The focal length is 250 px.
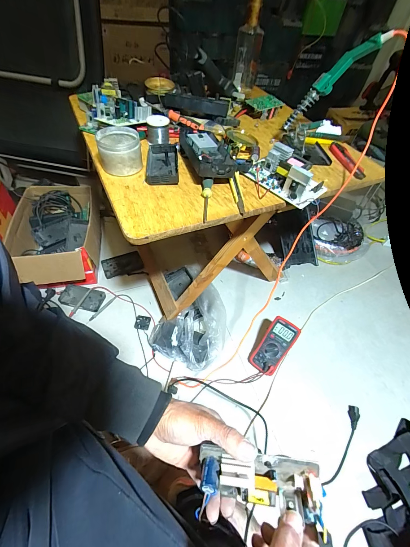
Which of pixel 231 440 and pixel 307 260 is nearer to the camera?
pixel 231 440

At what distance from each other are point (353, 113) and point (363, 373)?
1.401 m

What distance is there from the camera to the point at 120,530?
0.822 ft

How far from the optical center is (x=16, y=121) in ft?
3.172

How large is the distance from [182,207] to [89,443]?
0.386 m

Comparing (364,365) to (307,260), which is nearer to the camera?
(364,365)

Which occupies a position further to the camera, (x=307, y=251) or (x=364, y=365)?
(x=307, y=251)

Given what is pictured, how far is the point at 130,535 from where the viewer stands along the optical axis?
9.85 inches

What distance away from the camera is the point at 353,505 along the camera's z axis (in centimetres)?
64.6

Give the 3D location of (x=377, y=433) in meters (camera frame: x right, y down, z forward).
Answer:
(0.504, 0.468, 0.739)

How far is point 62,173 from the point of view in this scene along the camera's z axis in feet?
3.823

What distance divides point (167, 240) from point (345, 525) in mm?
1092

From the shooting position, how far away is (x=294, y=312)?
97.9 centimetres

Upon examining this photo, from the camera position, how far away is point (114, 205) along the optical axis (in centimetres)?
45.8

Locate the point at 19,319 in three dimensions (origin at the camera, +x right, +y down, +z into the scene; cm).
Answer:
(-19.2, 4.8, 26.2)

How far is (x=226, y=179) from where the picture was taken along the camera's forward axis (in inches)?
20.27

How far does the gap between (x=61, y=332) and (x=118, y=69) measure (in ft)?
4.354

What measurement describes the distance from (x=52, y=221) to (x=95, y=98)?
1.681ft

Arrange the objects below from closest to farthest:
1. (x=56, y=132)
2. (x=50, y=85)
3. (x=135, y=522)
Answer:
(x=135, y=522) < (x=50, y=85) < (x=56, y=132)

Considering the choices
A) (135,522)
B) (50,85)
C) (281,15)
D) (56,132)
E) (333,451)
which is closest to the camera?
(135,522)

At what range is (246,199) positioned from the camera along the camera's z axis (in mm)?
506

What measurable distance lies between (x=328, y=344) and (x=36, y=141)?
4.438 ft

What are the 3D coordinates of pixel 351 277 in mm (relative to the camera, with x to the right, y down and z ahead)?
(637, 19, 1101)
